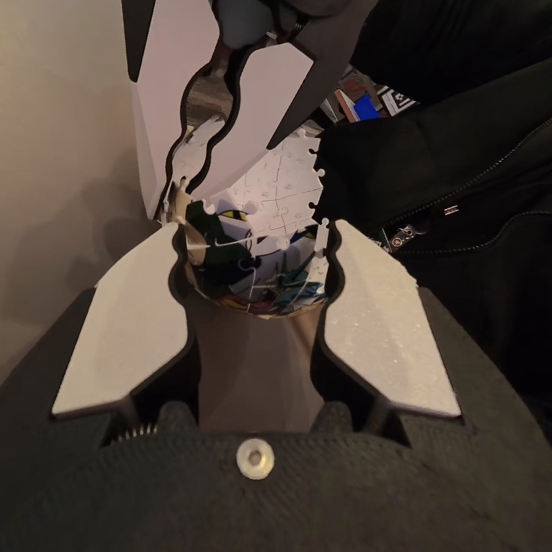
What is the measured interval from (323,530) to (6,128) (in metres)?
0.202

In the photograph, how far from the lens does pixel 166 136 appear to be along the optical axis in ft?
0.404

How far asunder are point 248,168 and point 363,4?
3.10 inches

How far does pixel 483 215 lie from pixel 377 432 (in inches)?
12.24

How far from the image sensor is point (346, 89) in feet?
9.285

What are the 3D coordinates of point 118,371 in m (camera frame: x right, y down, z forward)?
(-0.035, 0.020, 0.066)

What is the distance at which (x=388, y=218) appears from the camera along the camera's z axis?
30.8 cm

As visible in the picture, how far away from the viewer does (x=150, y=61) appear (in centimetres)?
10.7

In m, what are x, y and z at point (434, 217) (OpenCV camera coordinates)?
(0.160, -0.062, 0.315)

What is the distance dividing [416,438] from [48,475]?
0.064 m

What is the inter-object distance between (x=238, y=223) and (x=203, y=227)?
0.054 ft

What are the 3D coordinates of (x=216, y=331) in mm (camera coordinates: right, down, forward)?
(-41, 36, 209)

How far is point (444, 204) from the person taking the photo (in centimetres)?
30.9

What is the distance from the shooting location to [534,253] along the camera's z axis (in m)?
0.291

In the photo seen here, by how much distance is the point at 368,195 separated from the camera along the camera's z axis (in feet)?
1.053

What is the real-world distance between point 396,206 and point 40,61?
30.7 centimetres

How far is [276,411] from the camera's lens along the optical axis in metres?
0.230

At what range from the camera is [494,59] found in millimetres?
307
